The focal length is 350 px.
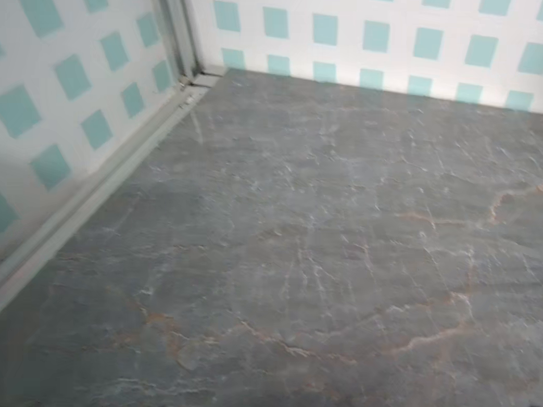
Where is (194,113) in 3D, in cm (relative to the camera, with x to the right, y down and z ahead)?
(-7.0, -8.1, 37.4)

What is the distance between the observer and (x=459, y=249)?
22.1 centimetres

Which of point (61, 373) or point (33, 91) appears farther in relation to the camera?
point (33, 91)

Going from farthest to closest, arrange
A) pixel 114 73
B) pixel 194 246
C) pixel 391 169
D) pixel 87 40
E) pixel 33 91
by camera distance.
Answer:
pixel 114 73 > pixel 87 40 > pixel 33 91 > pixel 391 169 > pixel 194 246

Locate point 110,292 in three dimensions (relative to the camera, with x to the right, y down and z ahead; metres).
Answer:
(-0.092, 0.050, 0.228)

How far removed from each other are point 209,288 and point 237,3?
0.34 metres

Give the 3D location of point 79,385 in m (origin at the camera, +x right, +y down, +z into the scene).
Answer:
(-0.091, 0.085, 0.189)

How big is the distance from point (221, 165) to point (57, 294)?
0.14 meters

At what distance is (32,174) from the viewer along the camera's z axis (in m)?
0.34

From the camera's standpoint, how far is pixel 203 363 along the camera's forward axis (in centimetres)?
18.8

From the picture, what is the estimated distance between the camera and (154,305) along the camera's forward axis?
0.22 meters

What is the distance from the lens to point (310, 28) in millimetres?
424

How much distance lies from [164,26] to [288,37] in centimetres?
14.3

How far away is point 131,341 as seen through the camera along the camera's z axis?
0.20 meters

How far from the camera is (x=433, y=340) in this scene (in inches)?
6.98

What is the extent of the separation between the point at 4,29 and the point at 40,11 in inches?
1.36

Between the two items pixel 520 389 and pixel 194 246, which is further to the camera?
pixel 194 246

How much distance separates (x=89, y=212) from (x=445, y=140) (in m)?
0.30

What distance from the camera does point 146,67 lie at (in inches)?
17.59

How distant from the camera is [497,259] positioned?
0.690ft

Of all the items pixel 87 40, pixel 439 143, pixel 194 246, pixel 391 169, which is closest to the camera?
pixel 194 246

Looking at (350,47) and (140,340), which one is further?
(350,47)

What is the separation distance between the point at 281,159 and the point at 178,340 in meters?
0.16
